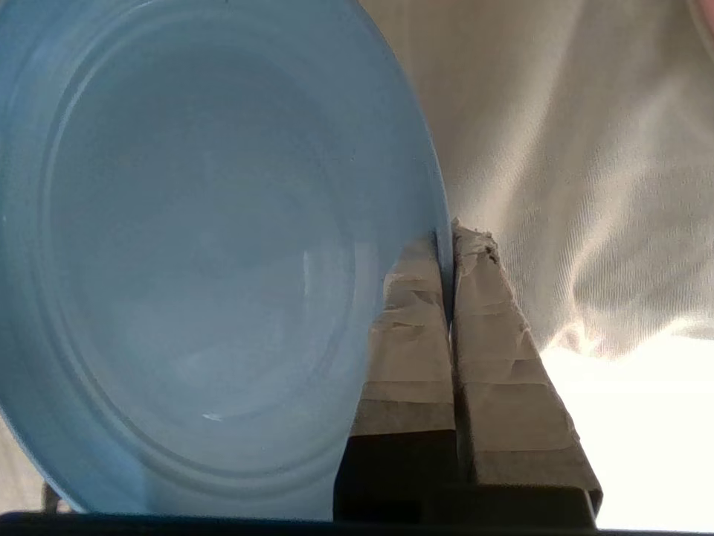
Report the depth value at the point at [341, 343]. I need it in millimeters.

The point at [341, 343] sits about 171 mm away.

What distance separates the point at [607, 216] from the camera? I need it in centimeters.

I'd estimate 14 cm.

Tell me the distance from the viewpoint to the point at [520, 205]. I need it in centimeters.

It's 14 cm away.

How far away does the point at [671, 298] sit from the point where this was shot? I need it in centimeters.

Its depth is about 14 cm.

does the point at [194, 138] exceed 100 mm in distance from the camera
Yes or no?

yes

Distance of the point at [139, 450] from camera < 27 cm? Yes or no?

yes

